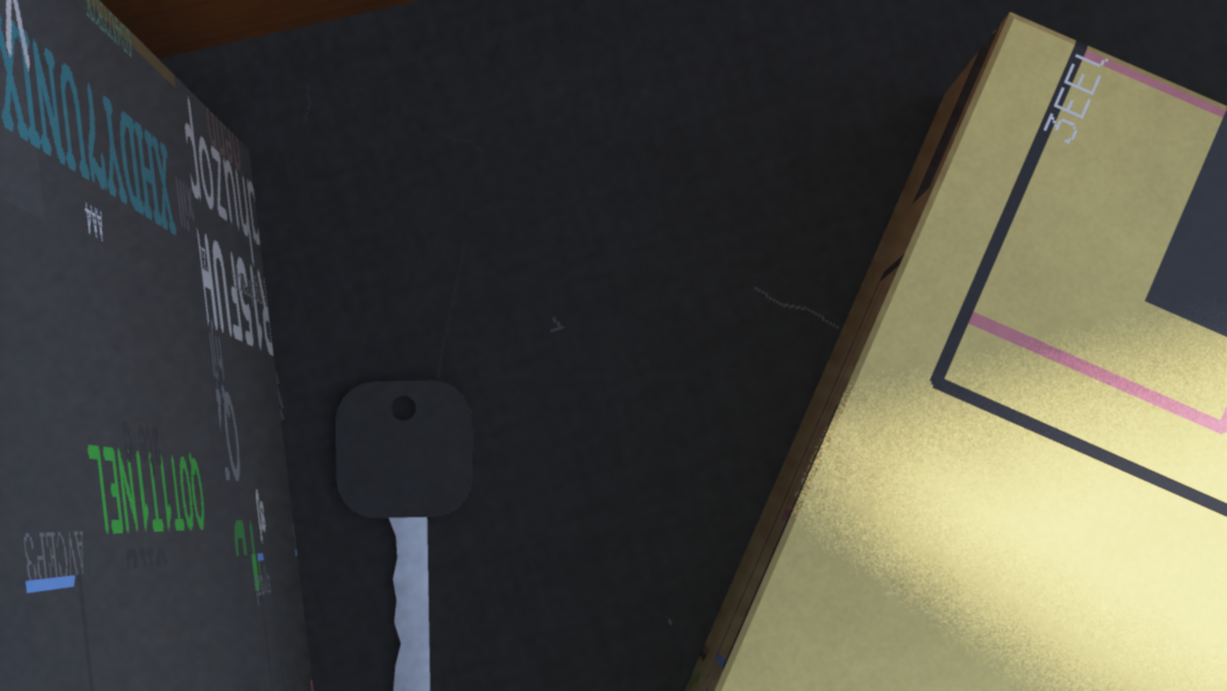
Q: Is the key at pixel (407, 489) more than 20 cm from where the picture was taken? Yes or no?
A: Yes
Q: Checking: how far is the point at (417, 671) from my camera right now? Answer in a sentence.
A: I'd say 38.5 cm.
Q: Could you estimate how far the point at (826, 511) is from the camera? Answer in a sentence.
A: It's roughly 32.3 cm from the lens.
Q: How far does the point at (151, 534) lie from the point of view of this shot? Tell me briefly.
A: Roughly 26.8 cm.
Q: How far into the scene is the point at (770, 130), counting from the camera? Tell me briefly.
A: Roughly 39.3 cm from the viewpoint.
Q: Camera distance of the point at (337, 480)? Answer in a sentence.
A: It's roughly 38.6 cm from the lens.
